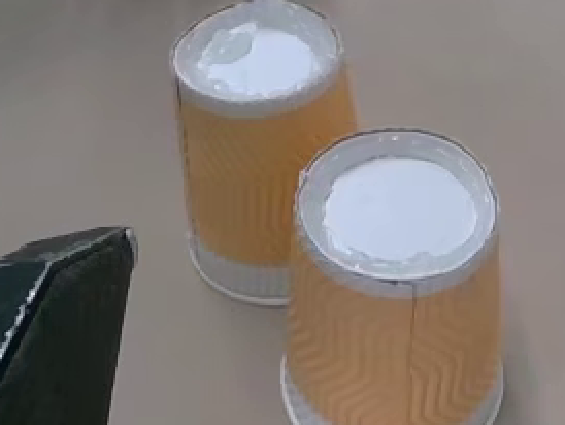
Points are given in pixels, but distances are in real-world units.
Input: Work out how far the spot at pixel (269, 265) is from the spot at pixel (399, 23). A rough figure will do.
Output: They're about 7 inches apart.
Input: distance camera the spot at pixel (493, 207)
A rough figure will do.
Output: Approximately 8 inches.
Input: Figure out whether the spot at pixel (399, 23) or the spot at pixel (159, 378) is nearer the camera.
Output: The spot at pixel (159, 378).
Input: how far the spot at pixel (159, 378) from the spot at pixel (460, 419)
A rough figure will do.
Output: It comes to 4 inches.
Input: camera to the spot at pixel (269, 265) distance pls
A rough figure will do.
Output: Maybe 11 inches.
